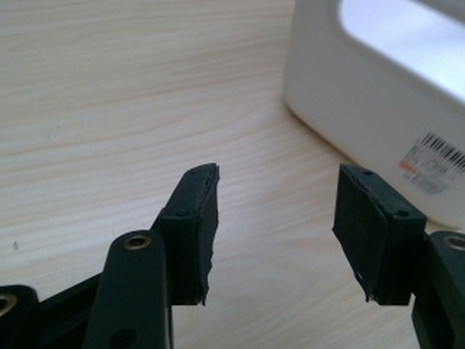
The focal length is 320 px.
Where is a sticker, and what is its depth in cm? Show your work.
Location: (436, 170)
Edges: (412, 147), (455, 181)
Apparent size = √((455 − 412)² + (181 − 147)²) = 55 px
True size ≈ 2.6 cm
Depth = focal length × true size / apparent size = 320 × 2.6 / 55 = 15.1 cm
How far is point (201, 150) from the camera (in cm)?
21.6
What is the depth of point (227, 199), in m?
0.197
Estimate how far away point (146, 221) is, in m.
0.184
